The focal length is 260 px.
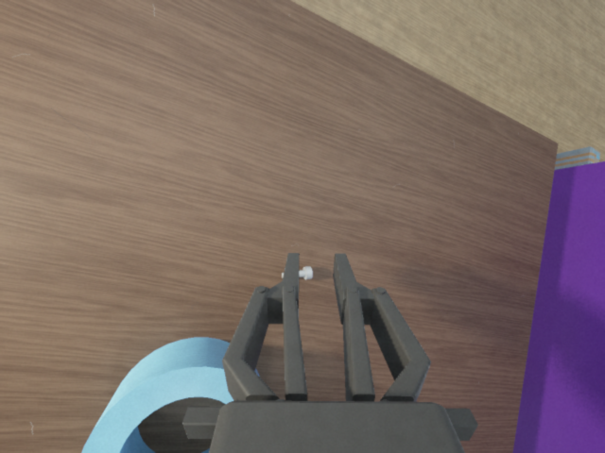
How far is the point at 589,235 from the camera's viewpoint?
397mm

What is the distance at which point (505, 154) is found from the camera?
12.91 inches

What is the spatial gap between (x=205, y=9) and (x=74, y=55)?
104 millimetres

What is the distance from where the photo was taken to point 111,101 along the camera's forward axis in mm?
194

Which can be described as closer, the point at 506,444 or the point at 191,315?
the point at 191,315

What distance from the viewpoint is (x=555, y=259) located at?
0.43 meters

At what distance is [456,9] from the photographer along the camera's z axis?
4.404 ft

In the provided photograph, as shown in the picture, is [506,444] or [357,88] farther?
[506,444]

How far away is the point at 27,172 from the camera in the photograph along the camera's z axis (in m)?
0.18

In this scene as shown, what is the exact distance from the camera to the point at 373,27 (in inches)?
46.58

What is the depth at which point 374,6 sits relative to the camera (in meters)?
1.19

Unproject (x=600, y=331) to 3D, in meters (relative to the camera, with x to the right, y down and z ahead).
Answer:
(0.413, 0.146, 0.362)

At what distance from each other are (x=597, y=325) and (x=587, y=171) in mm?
235

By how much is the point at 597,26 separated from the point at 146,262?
2.93 m

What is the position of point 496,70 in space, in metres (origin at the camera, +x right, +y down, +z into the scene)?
(1.065, -0.858, 1.434)

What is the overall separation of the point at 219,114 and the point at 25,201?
0.15m

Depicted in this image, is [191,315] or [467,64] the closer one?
[191,315]
